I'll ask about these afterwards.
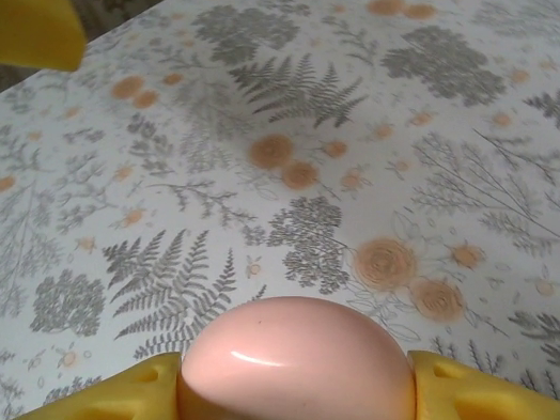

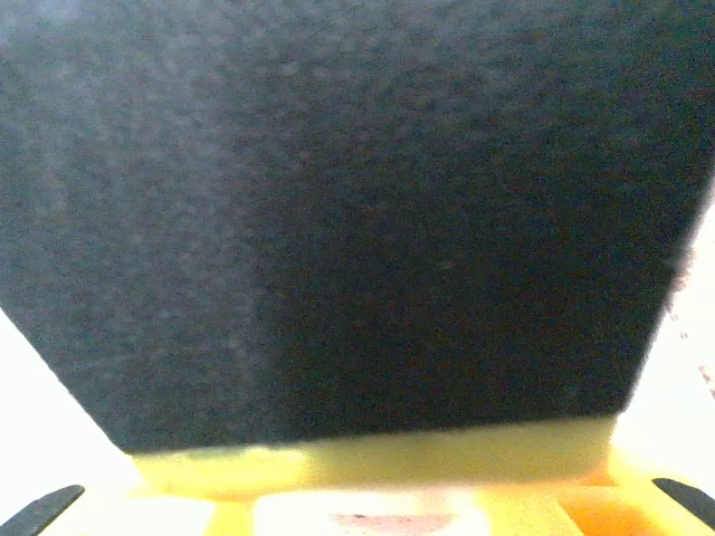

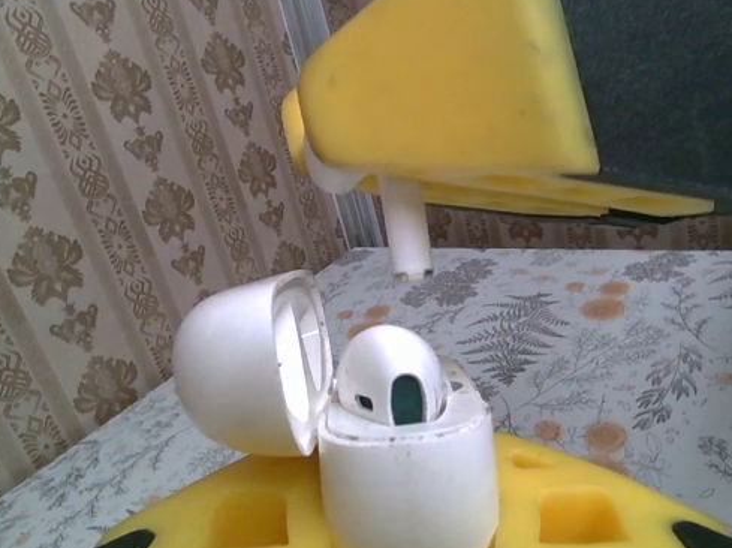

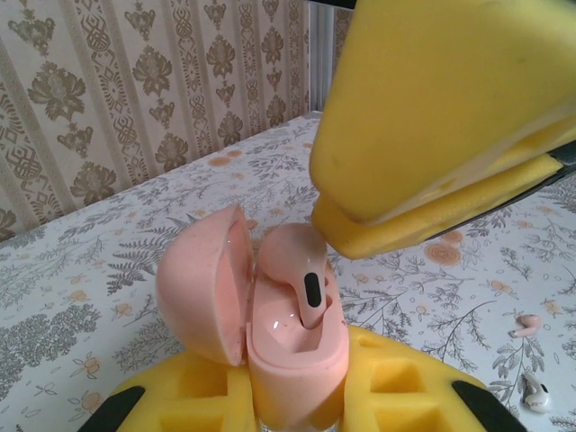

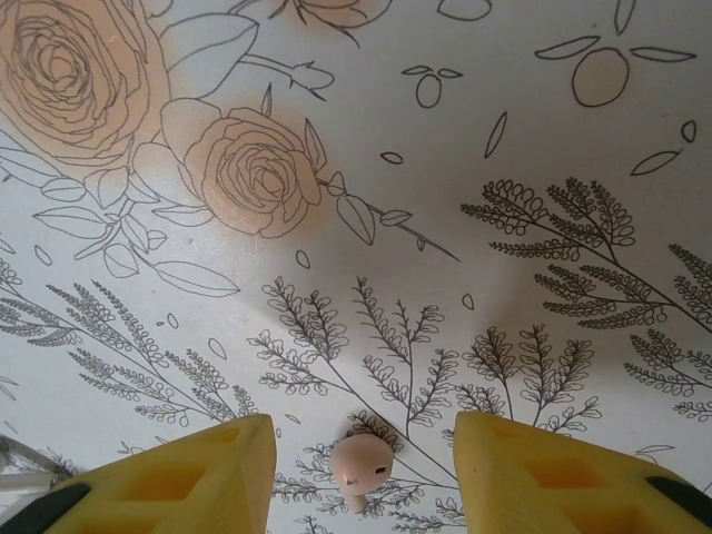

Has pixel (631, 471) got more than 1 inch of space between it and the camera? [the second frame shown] yes
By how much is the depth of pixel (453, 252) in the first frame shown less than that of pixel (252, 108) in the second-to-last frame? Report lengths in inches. 18.1
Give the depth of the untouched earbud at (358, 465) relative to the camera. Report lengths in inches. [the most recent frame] 4.6
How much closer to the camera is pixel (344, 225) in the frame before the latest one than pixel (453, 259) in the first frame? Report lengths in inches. 7.8
